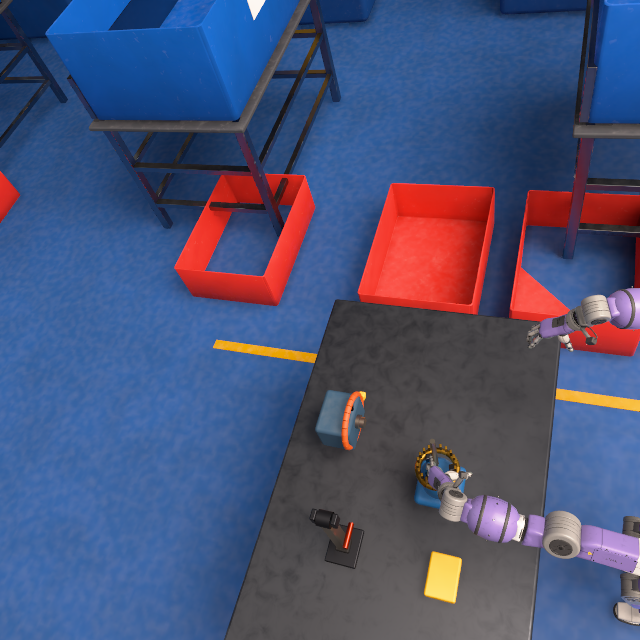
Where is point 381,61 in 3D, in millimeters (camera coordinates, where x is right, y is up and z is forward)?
(501, 2104, 4965)

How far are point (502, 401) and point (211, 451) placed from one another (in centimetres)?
170.4

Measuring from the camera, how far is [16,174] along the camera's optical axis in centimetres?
522.0

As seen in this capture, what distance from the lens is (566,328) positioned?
69.65 inches

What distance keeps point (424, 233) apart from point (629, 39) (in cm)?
165.4

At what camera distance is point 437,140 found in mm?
4300

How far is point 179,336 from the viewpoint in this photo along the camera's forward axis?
3.826 meters

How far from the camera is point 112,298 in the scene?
4141 millimetres

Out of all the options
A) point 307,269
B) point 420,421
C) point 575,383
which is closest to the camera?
point 420,421

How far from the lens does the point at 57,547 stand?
321.1cm

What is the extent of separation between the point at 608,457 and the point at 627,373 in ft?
1.535

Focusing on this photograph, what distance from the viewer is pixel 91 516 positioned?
10.720 ft

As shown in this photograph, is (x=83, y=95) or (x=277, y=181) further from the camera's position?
(x=277, y=181)

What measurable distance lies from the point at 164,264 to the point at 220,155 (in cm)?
108.6

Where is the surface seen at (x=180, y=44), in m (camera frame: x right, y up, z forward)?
(-0.687, 1.358, 3.006)

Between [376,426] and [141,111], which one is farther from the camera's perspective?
[141,111]

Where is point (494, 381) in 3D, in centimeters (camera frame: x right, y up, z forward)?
(66.4, -23.4, 232.0)

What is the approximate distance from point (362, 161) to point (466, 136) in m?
0.741

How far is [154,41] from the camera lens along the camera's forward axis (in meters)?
3.035

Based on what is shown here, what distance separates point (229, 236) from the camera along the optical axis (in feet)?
13.861

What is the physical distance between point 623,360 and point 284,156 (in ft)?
8.976

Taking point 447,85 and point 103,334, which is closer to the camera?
point 103,334

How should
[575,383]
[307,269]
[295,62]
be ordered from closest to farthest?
1. [575,383]
2. [307,269]
3. [295,62]
